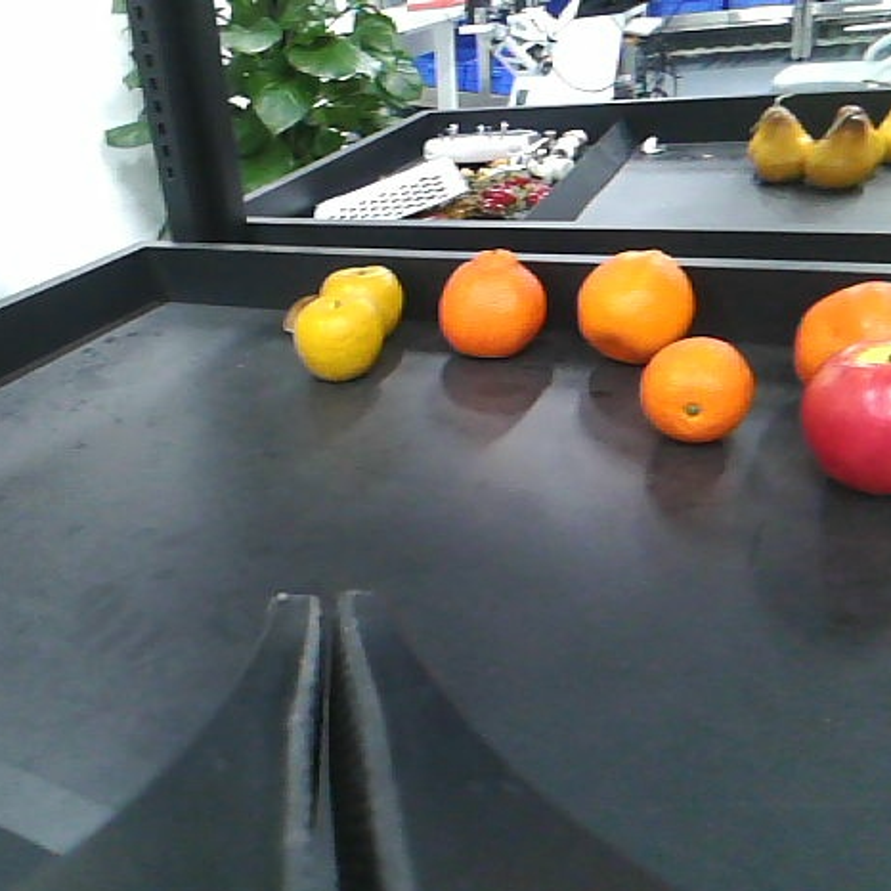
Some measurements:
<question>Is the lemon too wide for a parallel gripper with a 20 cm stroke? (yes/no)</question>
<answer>no</answer>
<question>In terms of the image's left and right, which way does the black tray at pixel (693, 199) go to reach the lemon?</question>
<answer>left</answer>
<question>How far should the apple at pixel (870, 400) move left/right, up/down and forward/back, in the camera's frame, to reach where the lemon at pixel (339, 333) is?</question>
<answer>left: 31.3 cm, up: 7.0 cm and forward: 28.3 cm</answer>
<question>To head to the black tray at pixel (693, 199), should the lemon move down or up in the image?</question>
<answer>up</answer>
